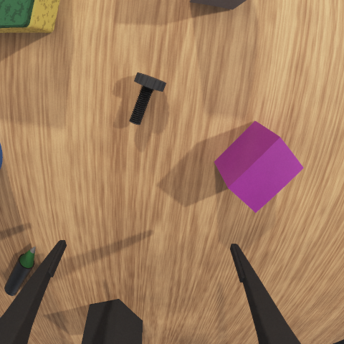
the bolt at <144, 95> to the block at <257, 166> straight line: 7.9 cm.
the block at <257, 166> vs the marker at <20, 272> nearer: The block.
pixel <39, 325> behind pixel <174, 104> (depth): 12.6 cm.
pixel <92, 61> depth: 13.7 cm.
